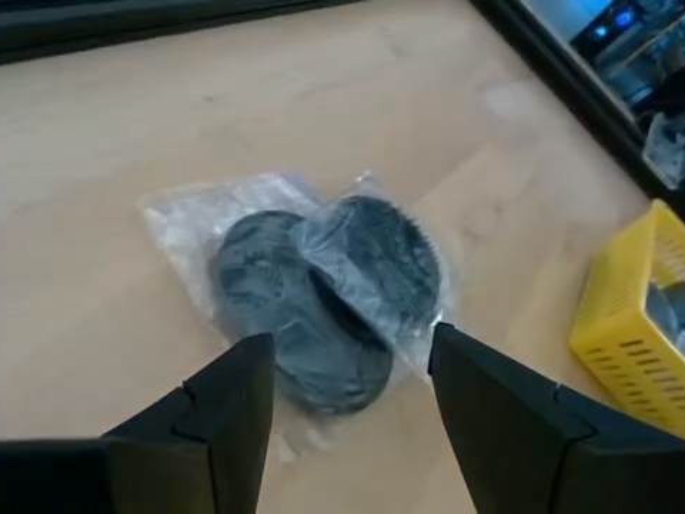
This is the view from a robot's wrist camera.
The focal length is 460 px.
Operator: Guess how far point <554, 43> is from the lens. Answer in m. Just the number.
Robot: 0.567
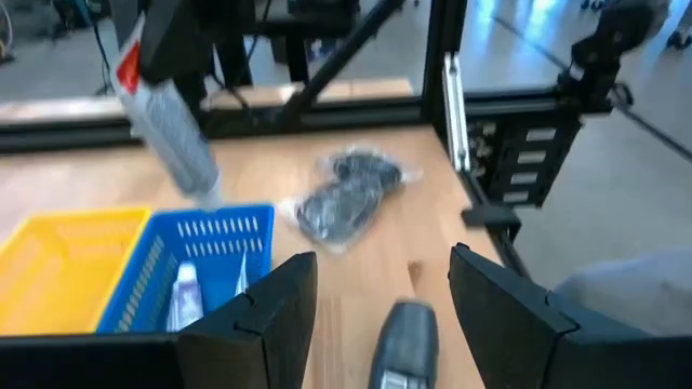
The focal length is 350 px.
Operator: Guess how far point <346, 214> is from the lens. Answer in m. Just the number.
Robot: 0.378
